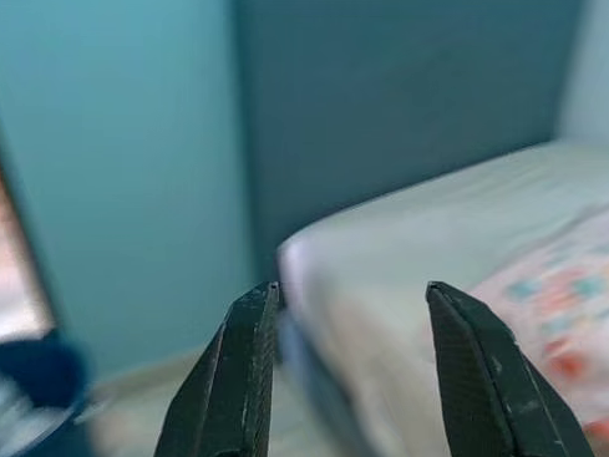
**Question:** What depth does the camera see the spot at (x=162, y=44) at?
**Answer:** Estimated at 886 mm.

**Question:** I'd like the distance from the camera to the spot at (x=223, y=131).
**Answer:** About 1000 mm from the camera.

**Question:** distance camera the spot at (x=46, y=309)
**Answer:** 981 mm, roughly.

**Question:** i need the depth for the spot at (x=346, y=74)
**Answer:** It's roughly 945 mm from the lens.

**Question:** What distance separates the spot at (x=223, y=131) from the spot at (x=162, y=44)?
**Answer:** Best guess: 195 mm.

